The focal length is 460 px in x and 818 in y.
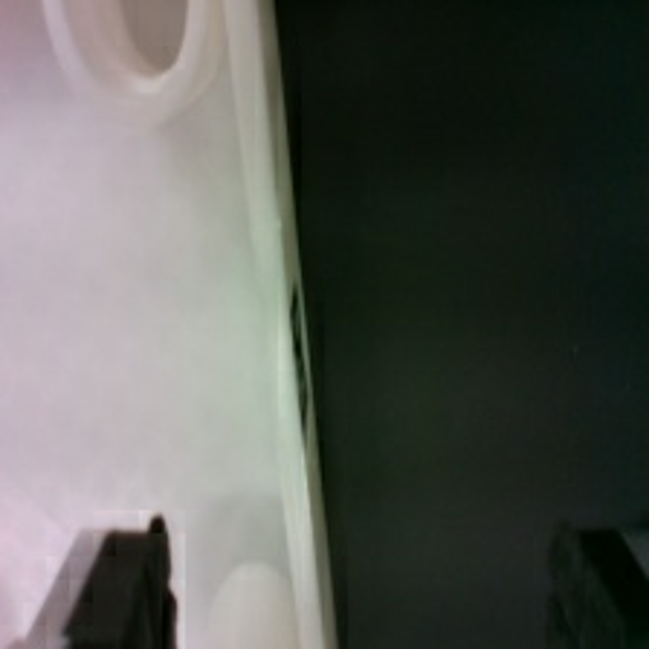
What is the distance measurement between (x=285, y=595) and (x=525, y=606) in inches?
3.23

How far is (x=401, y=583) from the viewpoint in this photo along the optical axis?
0.507 ft

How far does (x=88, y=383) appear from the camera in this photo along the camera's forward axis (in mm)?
137

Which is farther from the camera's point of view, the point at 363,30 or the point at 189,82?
the point at 363,30

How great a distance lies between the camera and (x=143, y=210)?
127 millimetres

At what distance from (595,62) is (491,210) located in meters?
0.033

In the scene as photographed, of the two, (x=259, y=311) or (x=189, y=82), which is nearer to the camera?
(x=189, y=82)

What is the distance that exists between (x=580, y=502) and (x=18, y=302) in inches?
6.91

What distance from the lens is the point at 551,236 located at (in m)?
0.131

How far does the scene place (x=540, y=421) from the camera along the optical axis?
0.143 metres

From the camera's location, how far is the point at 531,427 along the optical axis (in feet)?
0.470

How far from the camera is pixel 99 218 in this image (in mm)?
127

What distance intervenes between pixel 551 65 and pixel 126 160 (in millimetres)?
115

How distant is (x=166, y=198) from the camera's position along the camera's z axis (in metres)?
0.126

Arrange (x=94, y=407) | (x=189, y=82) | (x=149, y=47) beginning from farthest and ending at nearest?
(x=94, y=407) → (x=149, y=47) → (x=189, y=82)

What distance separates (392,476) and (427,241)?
4.4cm

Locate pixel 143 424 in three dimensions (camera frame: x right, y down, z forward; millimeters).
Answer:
(-57, 18, 140)

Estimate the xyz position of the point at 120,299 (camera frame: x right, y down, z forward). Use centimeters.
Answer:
(-6.0, -0.3, 13.2)

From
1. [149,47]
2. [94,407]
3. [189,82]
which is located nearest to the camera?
[189,82]

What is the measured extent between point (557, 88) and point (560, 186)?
1.5 centimetres

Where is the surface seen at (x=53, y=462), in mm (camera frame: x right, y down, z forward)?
(-85, 25, 142)

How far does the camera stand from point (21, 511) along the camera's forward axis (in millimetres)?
145

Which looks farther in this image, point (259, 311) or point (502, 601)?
point (502, 601)
